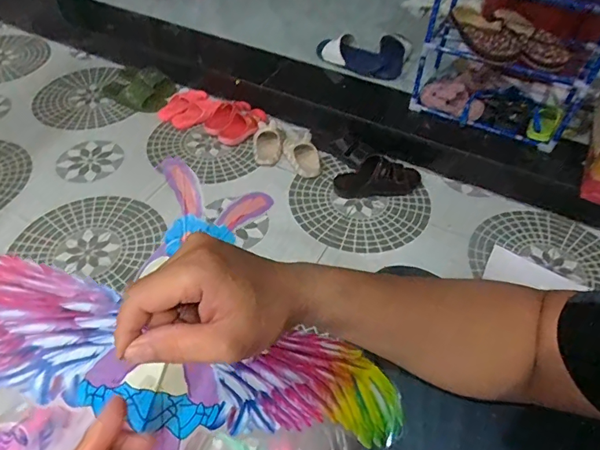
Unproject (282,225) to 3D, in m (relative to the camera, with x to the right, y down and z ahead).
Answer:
(-0.044, 0.002, 1.124)

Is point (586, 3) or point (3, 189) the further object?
point (3, 189)

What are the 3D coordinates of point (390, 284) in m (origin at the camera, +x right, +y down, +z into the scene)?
(0.074, 0.048, 0.360)

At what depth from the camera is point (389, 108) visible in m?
1.392

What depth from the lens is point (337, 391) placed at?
43.1 cm

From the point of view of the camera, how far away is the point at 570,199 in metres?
1.084

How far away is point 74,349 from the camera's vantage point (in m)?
0.341

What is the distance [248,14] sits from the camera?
169.1 cm

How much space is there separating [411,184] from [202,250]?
1034 mm

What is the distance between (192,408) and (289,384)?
9.0 centimetres

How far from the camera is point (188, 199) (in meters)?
0.384

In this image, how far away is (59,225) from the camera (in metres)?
1.105

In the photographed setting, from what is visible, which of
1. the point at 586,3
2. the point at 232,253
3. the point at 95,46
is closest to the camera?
the point at 232,253

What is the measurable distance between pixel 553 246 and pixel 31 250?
127.6 centimetres

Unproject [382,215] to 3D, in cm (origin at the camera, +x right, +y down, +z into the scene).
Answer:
(21.5, -2.5, 115.3)

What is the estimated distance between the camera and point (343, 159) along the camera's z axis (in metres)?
1.263

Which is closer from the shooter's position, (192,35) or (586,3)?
(586,3)

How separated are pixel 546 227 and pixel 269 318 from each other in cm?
108.7

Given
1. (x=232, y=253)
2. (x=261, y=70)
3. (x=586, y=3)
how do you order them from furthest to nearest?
1. (x=261, y=70)
2. (x=586, y=3)
3. (x=232, y=253)

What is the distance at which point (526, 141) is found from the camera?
117.3 cm

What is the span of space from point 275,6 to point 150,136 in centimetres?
73.8

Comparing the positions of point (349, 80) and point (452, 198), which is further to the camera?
point (349, 80)

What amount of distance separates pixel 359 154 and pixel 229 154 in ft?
1.240
